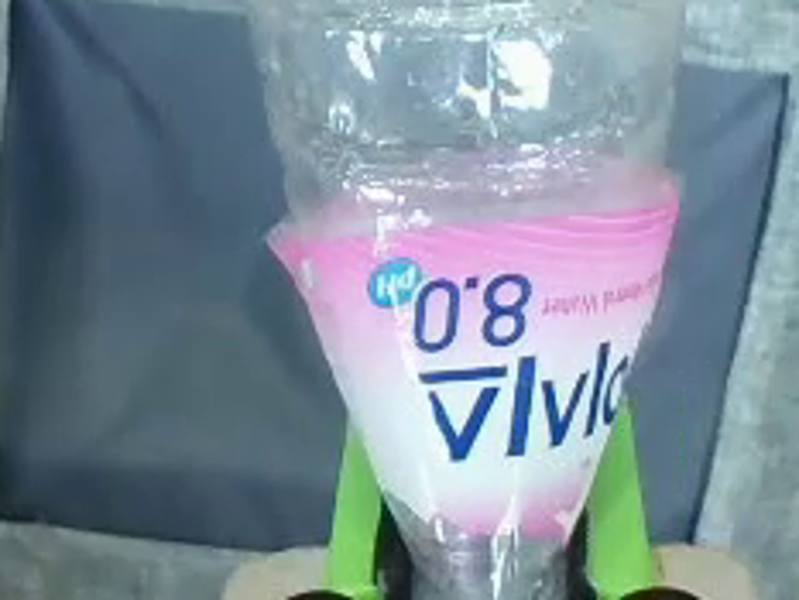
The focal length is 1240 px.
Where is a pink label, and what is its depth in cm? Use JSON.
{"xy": [478, 344], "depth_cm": 11.4}
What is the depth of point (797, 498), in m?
0.336
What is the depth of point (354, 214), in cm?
11.7
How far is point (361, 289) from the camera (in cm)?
11.6
